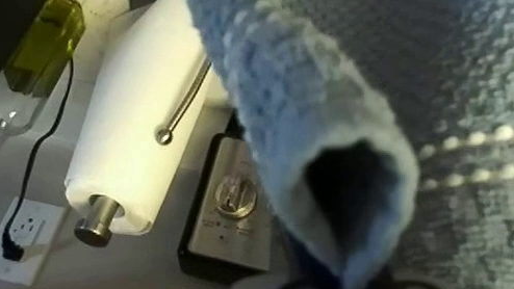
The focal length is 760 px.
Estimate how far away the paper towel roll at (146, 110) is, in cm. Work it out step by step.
Actual span ≈ 11.9 cm
Edges: (95, 88), (193, 130)
Span in the image = √((193 - 95)² + (130 - 88)²) = 107 px
Distance = focal length × actual span / span in the image = 760 × 11.9 / 107 = 84.5 cm
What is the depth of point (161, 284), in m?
0.945
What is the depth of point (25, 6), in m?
0.911
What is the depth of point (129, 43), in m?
0.875
